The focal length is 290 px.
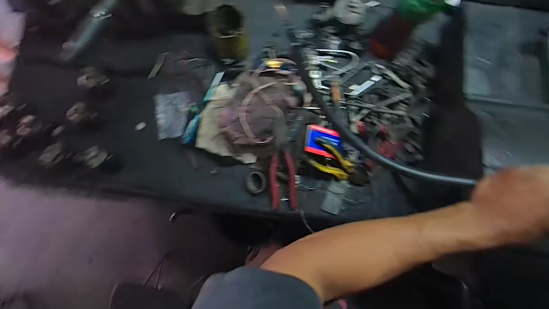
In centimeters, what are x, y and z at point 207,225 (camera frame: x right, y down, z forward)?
(-33.5, 35.5, 146.0)

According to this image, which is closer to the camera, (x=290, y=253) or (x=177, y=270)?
(x=290, y=253)

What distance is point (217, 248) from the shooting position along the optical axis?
57.20 inches

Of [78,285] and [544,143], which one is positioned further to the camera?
[78,285]

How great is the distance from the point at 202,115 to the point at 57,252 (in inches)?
51.13

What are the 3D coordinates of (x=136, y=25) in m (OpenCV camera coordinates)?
(-0.327, -0.304, 0.690)

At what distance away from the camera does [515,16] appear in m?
0.536

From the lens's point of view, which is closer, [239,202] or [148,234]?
[239,202]

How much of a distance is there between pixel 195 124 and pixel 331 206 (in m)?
0.347

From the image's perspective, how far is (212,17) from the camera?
1.951ft

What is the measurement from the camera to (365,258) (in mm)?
341

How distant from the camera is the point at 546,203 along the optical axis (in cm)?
29.7

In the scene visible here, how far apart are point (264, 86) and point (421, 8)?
1.047 ft

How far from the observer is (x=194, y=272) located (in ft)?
4.711

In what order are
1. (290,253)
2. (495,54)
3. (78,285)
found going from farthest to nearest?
(78,285) > (495,54) > (290,253)

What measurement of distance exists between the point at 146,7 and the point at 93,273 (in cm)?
131.5

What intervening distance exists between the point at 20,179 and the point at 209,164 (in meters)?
0.426

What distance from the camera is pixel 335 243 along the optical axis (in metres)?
0.340

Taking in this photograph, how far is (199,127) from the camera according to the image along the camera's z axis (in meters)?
0.635

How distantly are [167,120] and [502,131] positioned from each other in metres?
0.618

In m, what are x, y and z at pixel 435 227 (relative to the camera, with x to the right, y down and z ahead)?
(0.190, 0.086, 0.343)

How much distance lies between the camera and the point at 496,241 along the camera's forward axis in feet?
1.077

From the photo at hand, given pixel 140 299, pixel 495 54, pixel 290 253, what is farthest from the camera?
pixel 140 299
